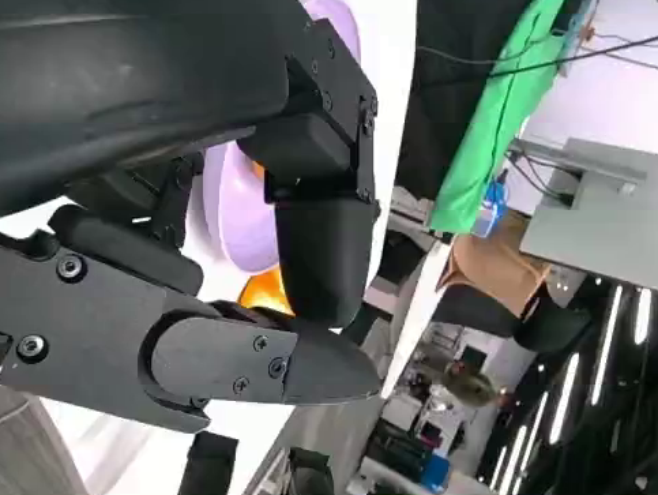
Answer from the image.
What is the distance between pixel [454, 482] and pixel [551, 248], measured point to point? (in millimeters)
5122 mm.
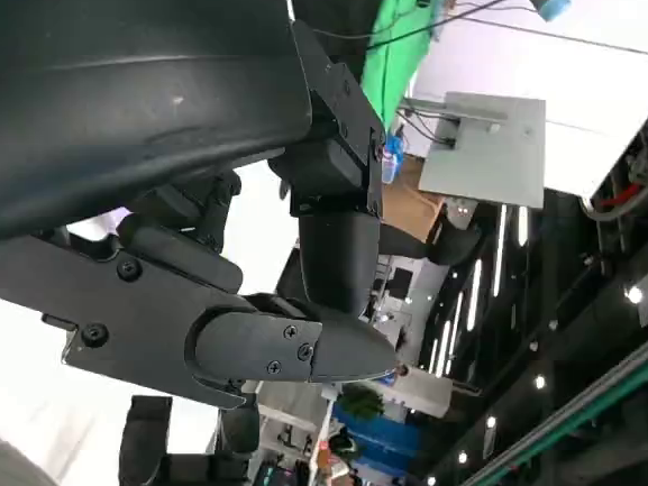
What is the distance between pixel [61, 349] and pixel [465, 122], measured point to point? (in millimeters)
1438 mm.
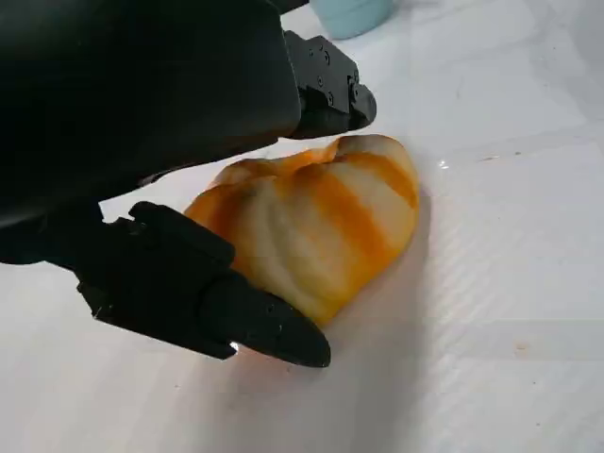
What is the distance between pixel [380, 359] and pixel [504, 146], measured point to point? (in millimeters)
111 mm.
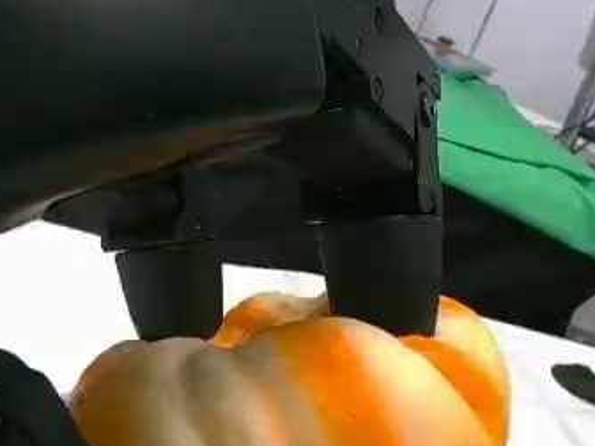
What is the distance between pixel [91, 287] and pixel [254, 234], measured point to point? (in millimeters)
301 mm.
